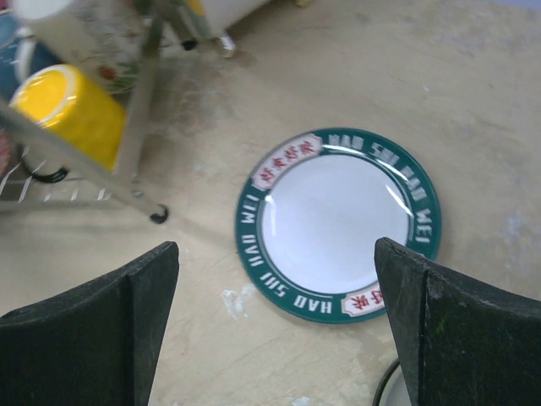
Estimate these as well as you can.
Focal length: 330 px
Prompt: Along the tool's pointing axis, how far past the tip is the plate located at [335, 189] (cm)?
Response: ~15.4 cm

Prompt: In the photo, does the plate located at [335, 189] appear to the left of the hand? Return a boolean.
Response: False

